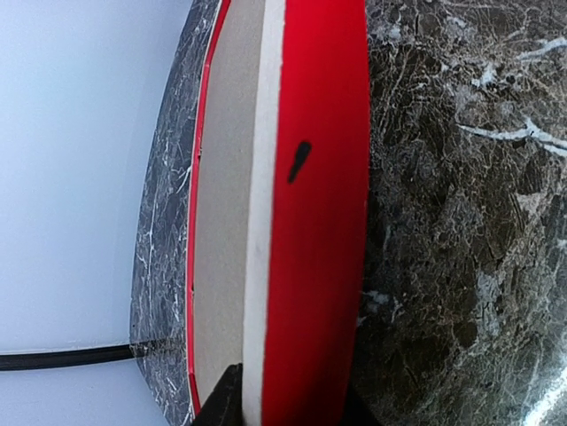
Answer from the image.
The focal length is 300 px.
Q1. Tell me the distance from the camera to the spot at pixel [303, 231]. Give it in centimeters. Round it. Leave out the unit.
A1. 6

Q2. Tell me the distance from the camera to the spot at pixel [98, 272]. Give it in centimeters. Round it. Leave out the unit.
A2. 59

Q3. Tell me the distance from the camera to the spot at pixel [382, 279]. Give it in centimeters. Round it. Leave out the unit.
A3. 19

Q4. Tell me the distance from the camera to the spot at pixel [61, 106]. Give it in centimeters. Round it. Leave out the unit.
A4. 43

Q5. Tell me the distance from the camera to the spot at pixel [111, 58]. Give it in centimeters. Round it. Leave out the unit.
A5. 46

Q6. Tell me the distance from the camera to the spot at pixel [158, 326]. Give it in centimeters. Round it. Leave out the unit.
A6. 50

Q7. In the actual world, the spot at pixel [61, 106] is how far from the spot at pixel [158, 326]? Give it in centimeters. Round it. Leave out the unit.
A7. 44

